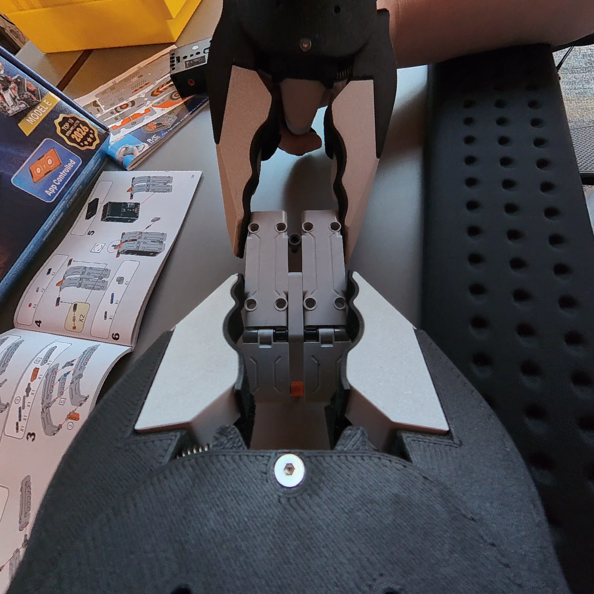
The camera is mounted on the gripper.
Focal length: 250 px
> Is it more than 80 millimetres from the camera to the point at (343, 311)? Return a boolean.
true
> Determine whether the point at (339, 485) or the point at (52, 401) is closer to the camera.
The point at (339, 485), by the look of it.
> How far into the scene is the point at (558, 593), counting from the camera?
39 millimetres.
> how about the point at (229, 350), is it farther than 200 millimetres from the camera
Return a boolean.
false
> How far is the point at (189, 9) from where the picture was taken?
I'd say 374 millimetres.
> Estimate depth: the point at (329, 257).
Close to 143 millimetres.
